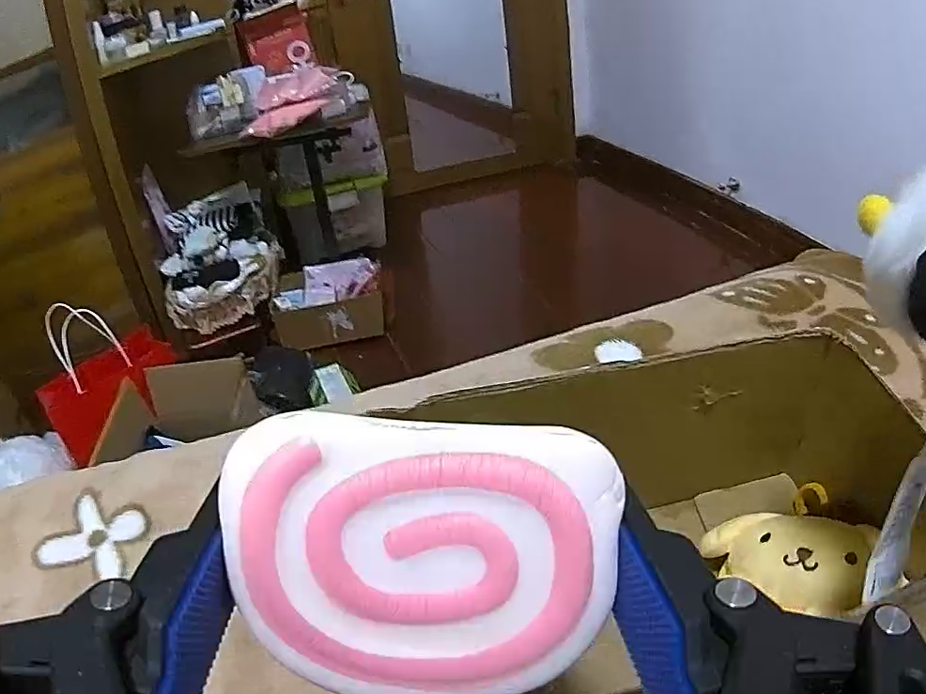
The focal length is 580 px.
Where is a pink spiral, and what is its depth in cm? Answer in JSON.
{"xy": [442, 470], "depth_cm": 9.3}
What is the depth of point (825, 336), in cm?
24.0
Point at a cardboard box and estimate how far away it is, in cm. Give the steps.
Pixel: (317, 327)
Opposite edges: (274, 328), (383, 315)
Span in the image = sqrt((383 - 274)**2 + (328 - 315)**2) = 110 px
Real span ~ 23.5 cm
Distance from the camera = focal length * real span / span in the image = 580 * 23.5 / 110 = 123.9 cm
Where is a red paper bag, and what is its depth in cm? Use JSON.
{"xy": [78, 398], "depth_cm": 73.5}
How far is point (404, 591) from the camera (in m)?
0.089
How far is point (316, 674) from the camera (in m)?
0.086
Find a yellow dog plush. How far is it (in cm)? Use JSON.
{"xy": [808, 564], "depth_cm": 19.8}
